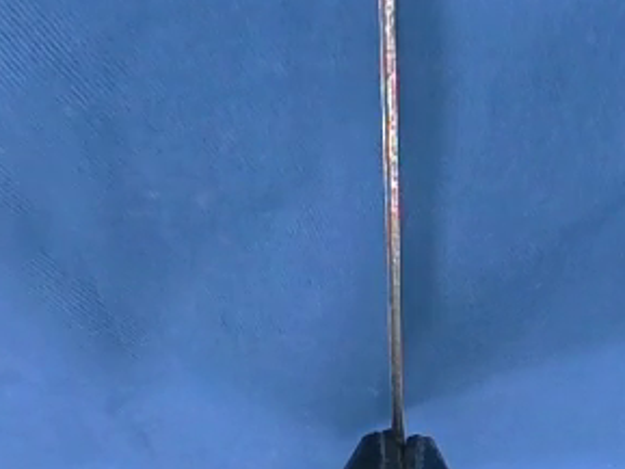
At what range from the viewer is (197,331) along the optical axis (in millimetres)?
146

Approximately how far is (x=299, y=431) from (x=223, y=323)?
32 mm

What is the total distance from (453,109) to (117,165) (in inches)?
1.87

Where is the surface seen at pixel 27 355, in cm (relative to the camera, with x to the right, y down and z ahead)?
(-4.8, 2.1, 14.9)

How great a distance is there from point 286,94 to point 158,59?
17 millimetres

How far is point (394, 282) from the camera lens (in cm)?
13.6

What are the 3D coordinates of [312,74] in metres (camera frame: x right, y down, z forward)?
(0.000, -0.021, 0.116)

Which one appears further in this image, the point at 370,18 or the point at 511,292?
the point at 511,292

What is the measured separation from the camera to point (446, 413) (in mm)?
161

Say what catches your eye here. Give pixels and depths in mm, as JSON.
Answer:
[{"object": "thin instrument", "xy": [388, 143], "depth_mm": 118}]

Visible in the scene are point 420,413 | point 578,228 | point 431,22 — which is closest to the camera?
point 431,22

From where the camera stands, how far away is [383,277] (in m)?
0.137

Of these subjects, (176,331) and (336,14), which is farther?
(176,331)

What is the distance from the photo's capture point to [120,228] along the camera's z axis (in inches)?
5.21

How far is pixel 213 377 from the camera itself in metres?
0.154

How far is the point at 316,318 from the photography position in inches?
5.69

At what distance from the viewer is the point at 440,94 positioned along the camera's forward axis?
0.116 meters

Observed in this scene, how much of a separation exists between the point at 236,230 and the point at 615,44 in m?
0.060
